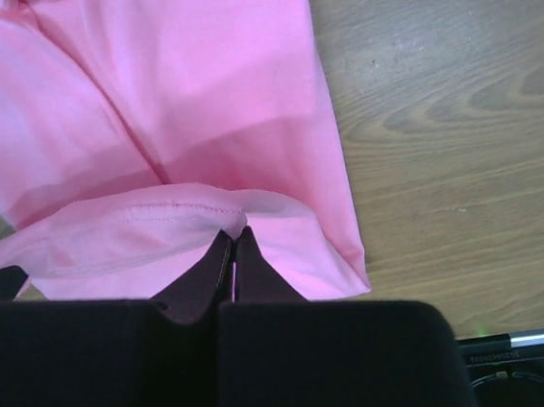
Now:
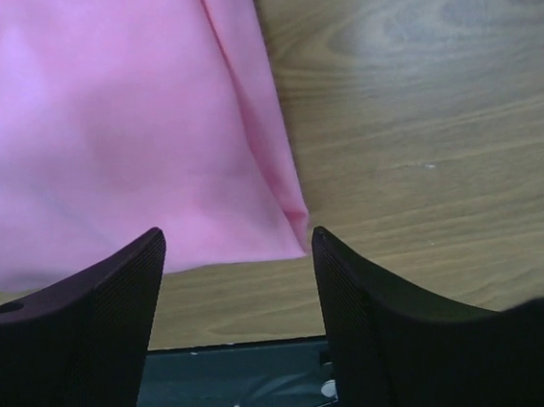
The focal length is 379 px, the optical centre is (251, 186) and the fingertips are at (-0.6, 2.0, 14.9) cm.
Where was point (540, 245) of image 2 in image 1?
out of view
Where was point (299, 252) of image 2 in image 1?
[363, 288]
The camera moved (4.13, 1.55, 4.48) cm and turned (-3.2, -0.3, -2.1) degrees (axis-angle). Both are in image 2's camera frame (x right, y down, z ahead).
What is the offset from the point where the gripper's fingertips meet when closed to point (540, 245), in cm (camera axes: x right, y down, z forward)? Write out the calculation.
In image 1: out of view, so can't triangulate
Depth by eye ≈ 19.6 cm
Right of the camera ≈ 15.2 cm
Down from the camera ≈ 3.1 cm
Offset = (right, down, depth) - fingertips = (15.2, 3.1, 19.6) - (-0.6, 2.0, 14.9) = (15.8, 1.1, 4.7) cm
Would the fingertips close on that exact spot? no
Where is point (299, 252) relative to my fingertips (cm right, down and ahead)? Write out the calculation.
In image 1: (363, 288)
Lens distortion: small
Without the rotation = (363, 288) rotated by (3.2, 0.3, 2.1) degrees = (360, 270)
Parallax in x = 360 - 299 = 61 px
Pixels from centre = 360 - 251 = 109 px
Depth = (focal length · move right - pixels from centre · move ahead) / parallax = (379 · 4.13 - 109 · 4.48) / 61 = (1565.27 - 488.32) / 61 = 1076.95 / 61 = 17.7 cm
Right of the camera = (x - centre x) · depth / focal length = (299 - 251) · 17.7 / 379 = 2.2 cm
Down from the camera = (y - centre y) · depth / focal length = (252 - 186) · 17.7 / 379 = 3.1 cm
Offset = (right, down, depth) - fingertips = (2.2, 3.1, 17.7) - (-0.6, 2.0, 14.9) = (2.8, 1.1, 2.8) cm
Would the fingertips close on that exact spot? no
